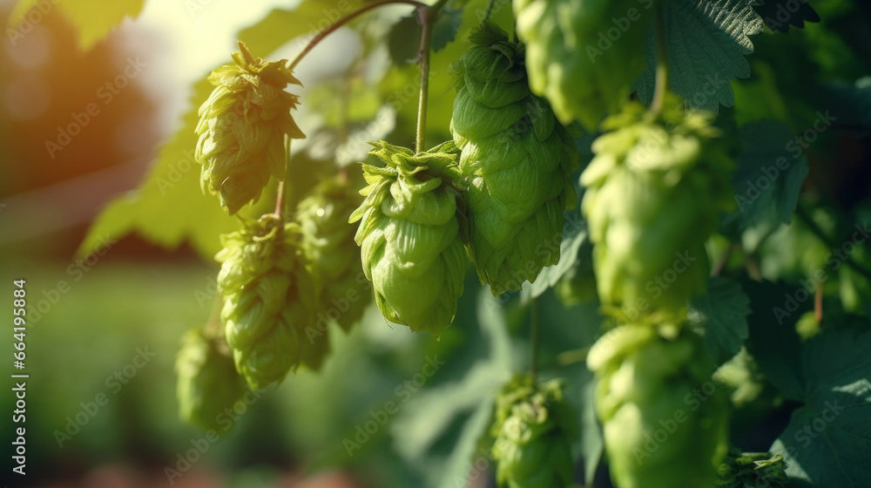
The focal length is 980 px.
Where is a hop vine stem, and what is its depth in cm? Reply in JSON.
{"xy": [534, 340], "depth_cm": 34.0}
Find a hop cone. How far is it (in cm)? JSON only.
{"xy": [509, 162], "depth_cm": 23.0}
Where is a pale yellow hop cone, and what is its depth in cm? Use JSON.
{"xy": [246, 129], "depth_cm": 25.4}
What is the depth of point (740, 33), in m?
0.28
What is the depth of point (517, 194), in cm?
22.8
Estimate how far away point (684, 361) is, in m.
0.20
